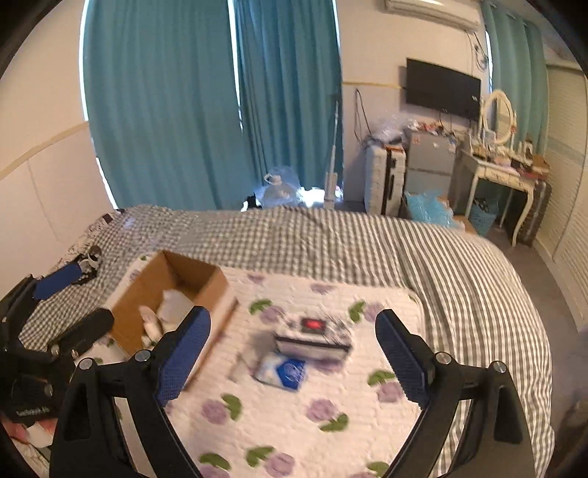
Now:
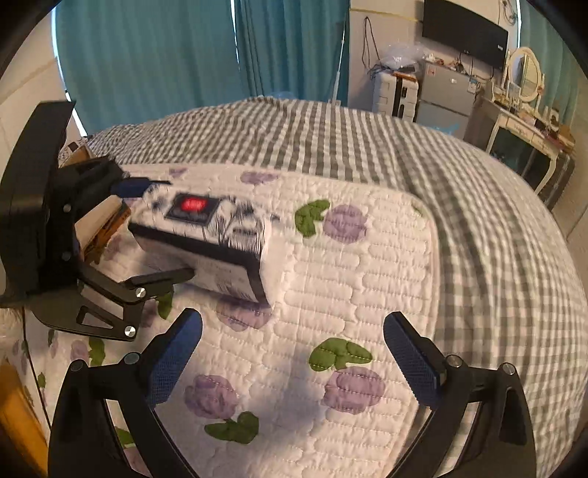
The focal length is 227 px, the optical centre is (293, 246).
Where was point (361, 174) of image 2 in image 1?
[378, 278]
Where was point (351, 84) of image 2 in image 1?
[346, 156]
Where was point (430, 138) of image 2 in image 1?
[419, 236]
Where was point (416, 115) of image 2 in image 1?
[405, 183]
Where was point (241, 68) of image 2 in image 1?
[246, 143]
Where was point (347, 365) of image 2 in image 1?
[385, 381]
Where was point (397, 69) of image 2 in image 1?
[386, 142]
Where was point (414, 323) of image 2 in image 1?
hidden
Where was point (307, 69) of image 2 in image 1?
[306, 144]
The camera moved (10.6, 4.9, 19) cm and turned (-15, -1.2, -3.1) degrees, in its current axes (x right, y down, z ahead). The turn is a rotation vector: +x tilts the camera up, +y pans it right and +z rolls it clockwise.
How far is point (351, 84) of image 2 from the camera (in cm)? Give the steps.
Match in image 1: (346, 156)
Lens distortion: too large to triangulate
Estimated depth ≈ 146.4 cm
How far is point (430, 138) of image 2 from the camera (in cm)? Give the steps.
Match in image 1: (419, 236)
Lens distortion: too large to triangulate
Estimated depth ≈ 33.0 cm
